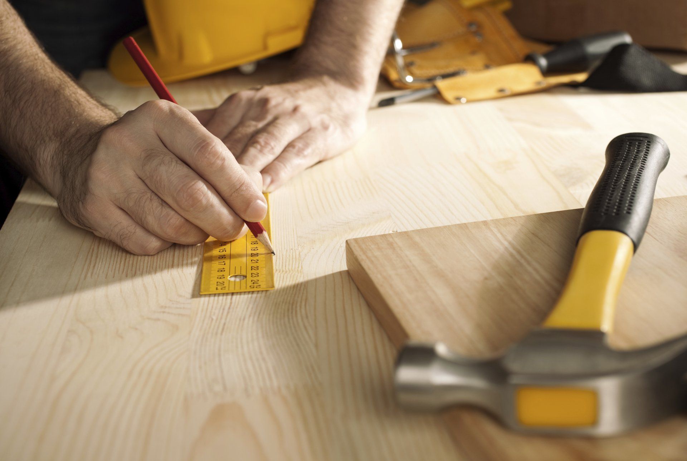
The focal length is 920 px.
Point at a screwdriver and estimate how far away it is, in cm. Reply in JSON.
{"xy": [546, 62], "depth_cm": 68.0}
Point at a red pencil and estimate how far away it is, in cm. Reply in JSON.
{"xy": [169, 97], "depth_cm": 51.0}
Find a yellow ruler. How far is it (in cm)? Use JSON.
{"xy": [238, 264], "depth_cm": 47.0}
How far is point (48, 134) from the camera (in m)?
0.516
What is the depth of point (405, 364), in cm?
35.3
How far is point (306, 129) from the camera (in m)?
0.575
